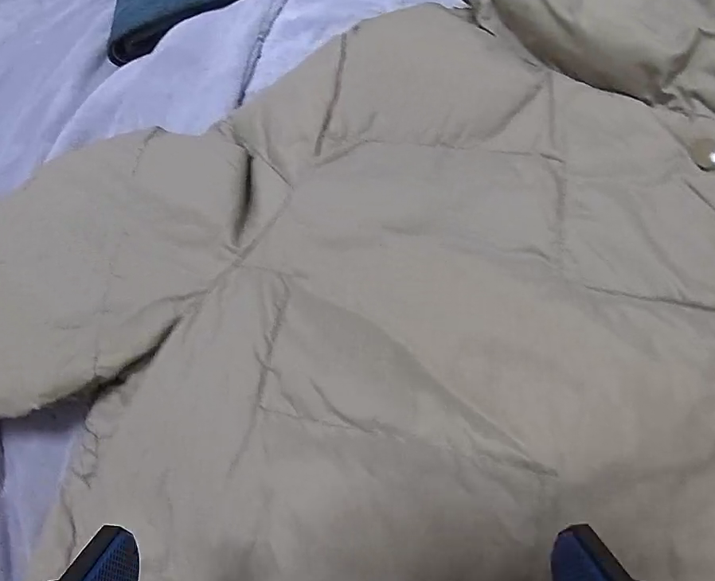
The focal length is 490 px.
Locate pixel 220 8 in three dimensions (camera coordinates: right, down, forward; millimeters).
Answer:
(-120, -268, 388)

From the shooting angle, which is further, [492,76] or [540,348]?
[492,76]

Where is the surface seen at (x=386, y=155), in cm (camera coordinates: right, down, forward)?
(1.5, -6.8, 24.0)

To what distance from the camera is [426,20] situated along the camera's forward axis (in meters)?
0.28

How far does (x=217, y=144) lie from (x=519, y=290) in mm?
200

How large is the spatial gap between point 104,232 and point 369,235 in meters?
0.17

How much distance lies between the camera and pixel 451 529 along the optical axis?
0.15 metres

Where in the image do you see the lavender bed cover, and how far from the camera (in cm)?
[52, 78], 43.0 cm

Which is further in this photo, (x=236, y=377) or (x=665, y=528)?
(x=236, y=377)

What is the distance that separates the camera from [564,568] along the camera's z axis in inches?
3.59

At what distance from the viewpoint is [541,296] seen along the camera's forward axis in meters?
0.18

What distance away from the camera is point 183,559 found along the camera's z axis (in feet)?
0.56

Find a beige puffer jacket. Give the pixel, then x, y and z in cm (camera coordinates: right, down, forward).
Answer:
[474, 293], at (4.6, 0.0, 19.0)

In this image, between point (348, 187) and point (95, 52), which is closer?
point (348, 187)

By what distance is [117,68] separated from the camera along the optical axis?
1.307 ft

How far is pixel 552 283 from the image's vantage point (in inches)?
7.34

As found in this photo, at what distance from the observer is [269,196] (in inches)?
9.96

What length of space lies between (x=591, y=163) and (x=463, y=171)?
0.06m

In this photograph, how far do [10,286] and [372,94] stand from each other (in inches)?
10.47
